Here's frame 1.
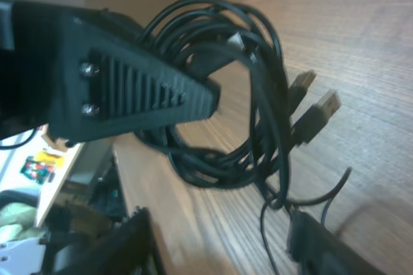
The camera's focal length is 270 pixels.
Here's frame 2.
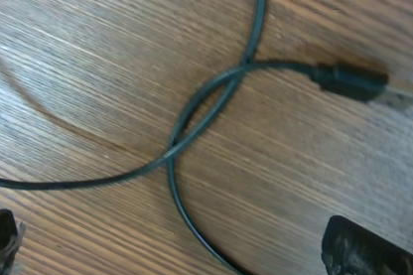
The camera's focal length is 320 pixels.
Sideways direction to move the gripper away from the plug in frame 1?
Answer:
left
